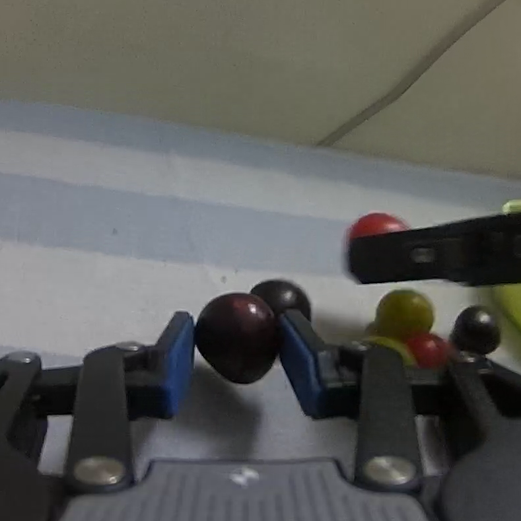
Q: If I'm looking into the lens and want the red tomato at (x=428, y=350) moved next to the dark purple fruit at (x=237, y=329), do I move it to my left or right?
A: right
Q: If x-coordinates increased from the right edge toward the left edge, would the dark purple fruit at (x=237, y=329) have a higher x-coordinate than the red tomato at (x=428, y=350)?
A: yes
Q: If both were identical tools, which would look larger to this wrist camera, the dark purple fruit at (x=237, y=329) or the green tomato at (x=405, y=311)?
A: the dark purple fruit
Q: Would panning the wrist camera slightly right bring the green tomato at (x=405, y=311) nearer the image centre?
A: yes
